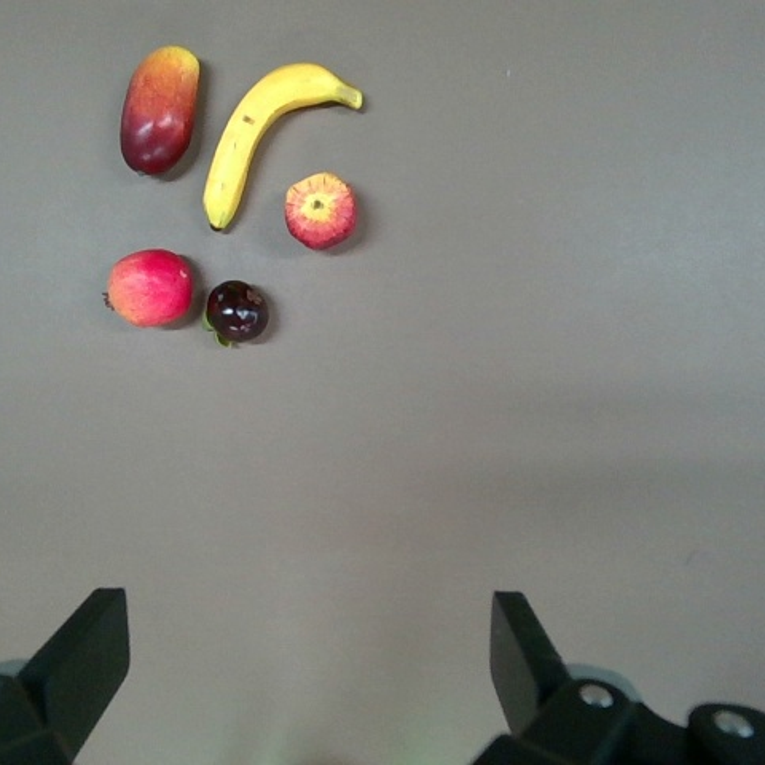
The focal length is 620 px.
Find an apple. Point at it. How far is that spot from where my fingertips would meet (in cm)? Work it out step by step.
Where the fingertips would meet: at (308, 622), depth: about 16.4 cm
Apple: at (319, 200), depth: about 56.2 cm
Ahead = object depth - fingertip depth = 56.2 - 16.4 = 39.8 cm
Right of the fingertips: about -1.5 cm
Down from the fingertips: about -23.5 cm
Total distance = sqrt(ahead^2 + right^2 + down^2) = sqrt(39.8^2 + (-1.5)^2 + (-23.5)^2) = 46.2 cm
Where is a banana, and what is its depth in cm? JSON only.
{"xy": [295, 86], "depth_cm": 58.0}
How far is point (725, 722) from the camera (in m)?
0.10
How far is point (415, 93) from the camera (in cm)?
60.5
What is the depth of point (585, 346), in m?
0.62
